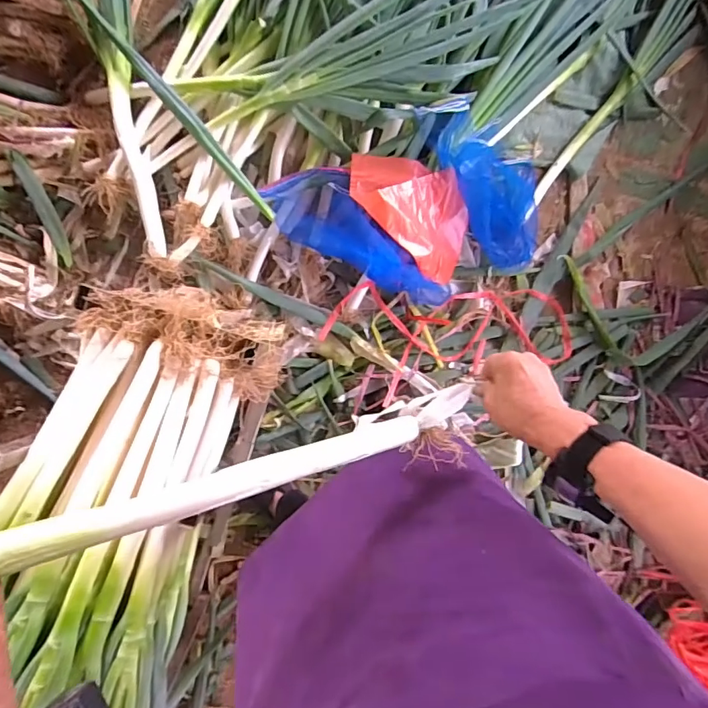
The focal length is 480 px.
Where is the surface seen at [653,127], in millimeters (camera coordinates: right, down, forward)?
(718, -543, 1158)

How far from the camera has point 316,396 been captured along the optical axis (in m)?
1.07

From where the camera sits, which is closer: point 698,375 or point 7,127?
point 7,127

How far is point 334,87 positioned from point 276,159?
19.2 centimetres

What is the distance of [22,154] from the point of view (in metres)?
0.97

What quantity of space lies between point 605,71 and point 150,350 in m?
1.17

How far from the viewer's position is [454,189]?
1014mm

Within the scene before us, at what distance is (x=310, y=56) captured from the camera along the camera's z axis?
0.90 metres

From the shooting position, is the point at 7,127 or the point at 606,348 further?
the point at 606,348

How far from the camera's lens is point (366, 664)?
338 mm

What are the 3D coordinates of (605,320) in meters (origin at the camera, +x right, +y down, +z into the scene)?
(0.596, -0.079, 1.146)

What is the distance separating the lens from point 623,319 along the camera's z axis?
1.16m

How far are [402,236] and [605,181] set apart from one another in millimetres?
581

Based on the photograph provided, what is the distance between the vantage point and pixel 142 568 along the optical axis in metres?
0.68

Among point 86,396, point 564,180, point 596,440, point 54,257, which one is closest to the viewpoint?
point 596,440

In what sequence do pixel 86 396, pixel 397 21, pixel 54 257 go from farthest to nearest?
1. pixel 54 257
2. pixel 397 21
3. pixel 86 396

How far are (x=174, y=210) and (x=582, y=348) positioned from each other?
0.96m

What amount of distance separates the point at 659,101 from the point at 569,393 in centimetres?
71.9

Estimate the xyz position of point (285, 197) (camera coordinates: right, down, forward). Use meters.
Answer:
(-0.142, -0.327, 1.008)

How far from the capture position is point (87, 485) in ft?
2.20

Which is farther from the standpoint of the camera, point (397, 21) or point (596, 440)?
point (397, 21)

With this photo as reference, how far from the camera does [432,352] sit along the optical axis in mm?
1067

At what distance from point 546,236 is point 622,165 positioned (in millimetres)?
265
